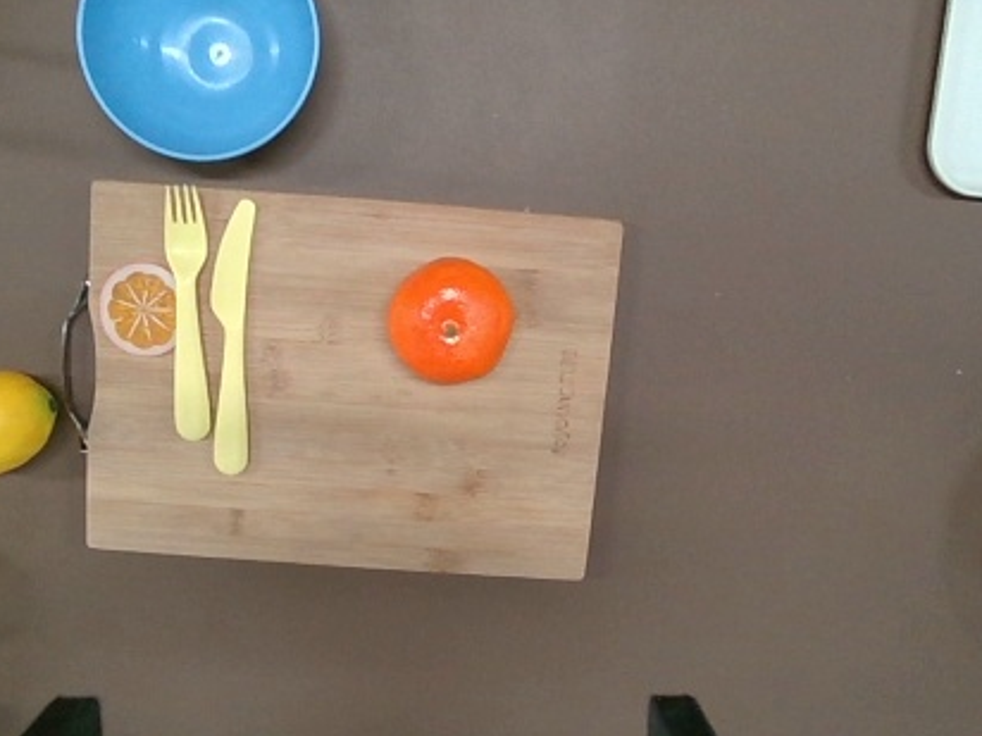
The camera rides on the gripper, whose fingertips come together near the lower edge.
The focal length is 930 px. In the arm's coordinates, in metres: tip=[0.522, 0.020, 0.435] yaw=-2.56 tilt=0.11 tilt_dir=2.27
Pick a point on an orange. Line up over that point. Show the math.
Orange: pixel (454, 308)
Going straight down, the gripper lands at: (409, 344)
Gap right in the picture ≈ 0.026 m
Gap up in the picture ≈ 0.020 m
Picture right, in the arm's axes = (cos(yaw), sin(yaw)) = (cos(-2.56), sin(-2.56)) = (-0.836, -0.549)
Picture up, in the arm's axes = (-sin(yaw), cos(yaw)) = (0.549, -0.836)
Move = gap right · picture right + gap up · picture up = 0.026 · (-0.836, -0.549) + 0.020 · (0.549, -0.836) = (-0.011, -0.031) m
Target = tip + move = (0.522, 0.020) + (-0.011, -0.031) = (0.511, -0.011) m
Distance to move = √((-0.011)² + (-0.031)²) = 0.033 m
Lined up before the move (within 0.02 m)? 0.033 ≥ 0.02, so no
